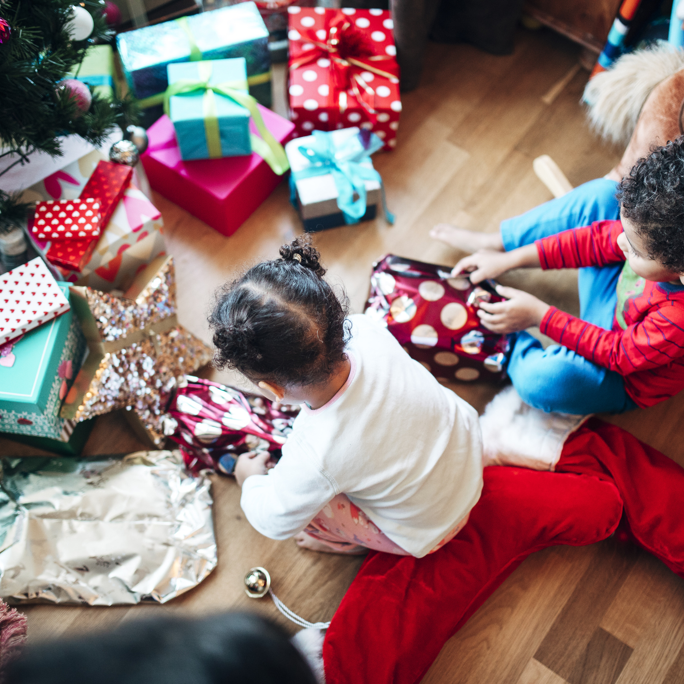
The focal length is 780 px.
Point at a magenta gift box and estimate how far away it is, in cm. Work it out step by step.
Pixel: (213, 176)
Endpoints: (145, 170), (280, 178)
Apparent size = sqrt((280 - 145)^2 + (178 - 170)^2) = 135 px
Physical size: about 24.4 cm
Depth = focal length * physical size / apparent size = 780 * 24.4 / 135 = 141.0 cm
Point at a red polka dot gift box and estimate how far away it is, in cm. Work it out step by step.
Pixel: (438, 319)
Endpoints: (374, 266), (504, 375)
Apparent size = sqrt((504 - 374)^2 + (375 - 266)^2) = 170 px
Physical size: about 28.2 cm
Depth = focal length * physical size / apparent size = 780 * 28.2 / 170 = 129.4 cm
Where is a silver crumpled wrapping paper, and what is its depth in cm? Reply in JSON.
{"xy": [91, 531], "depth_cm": 118.1}
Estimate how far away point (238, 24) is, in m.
1.40
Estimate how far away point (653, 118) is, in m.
1.24
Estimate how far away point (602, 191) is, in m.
1.30
